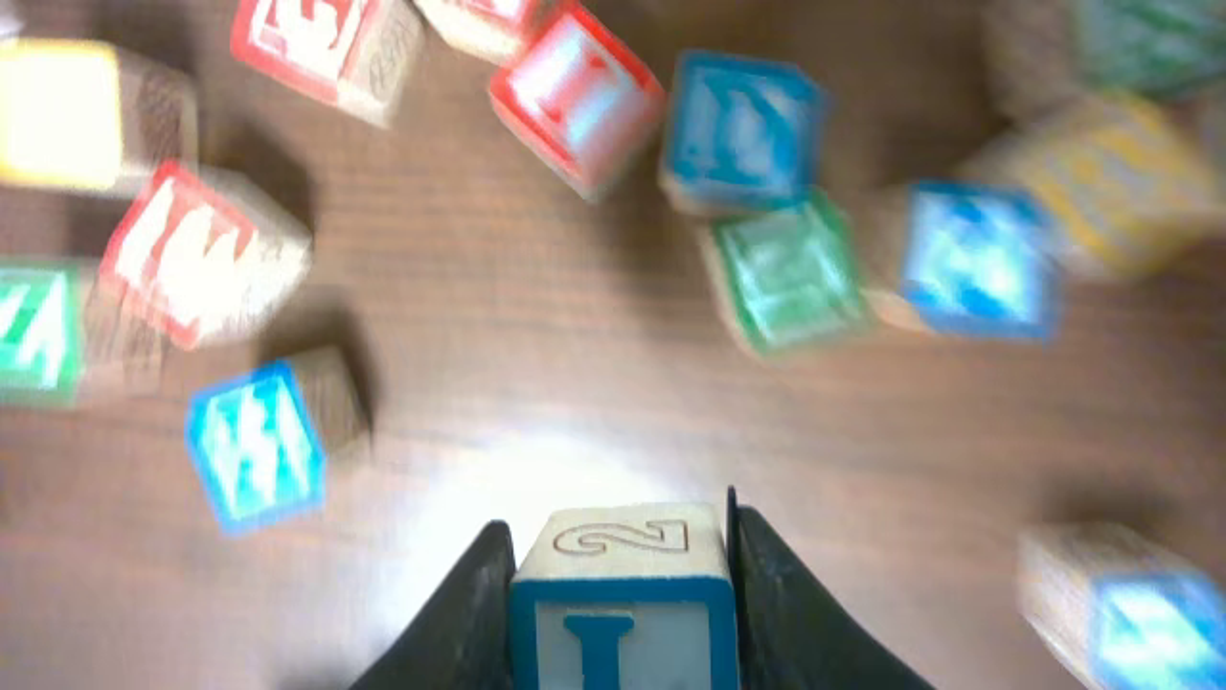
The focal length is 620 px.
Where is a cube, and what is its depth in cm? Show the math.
Pixel: (738, 163)
Endpoints: (731, 211), (755, 60)
Apparent size = √((755 − 731)² + (211 − 60)²) = 153 px
Actual size ≈ 3.5 cm
Distance from the camera = focal length × actual size ÷ apparent size = 620 × 3.5 ÷ 153 = 14.2 cm
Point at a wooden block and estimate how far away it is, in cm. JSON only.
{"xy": [205, 261], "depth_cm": 15.5}
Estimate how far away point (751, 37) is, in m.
0.173
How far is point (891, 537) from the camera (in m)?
0.188
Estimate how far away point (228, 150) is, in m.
0.181
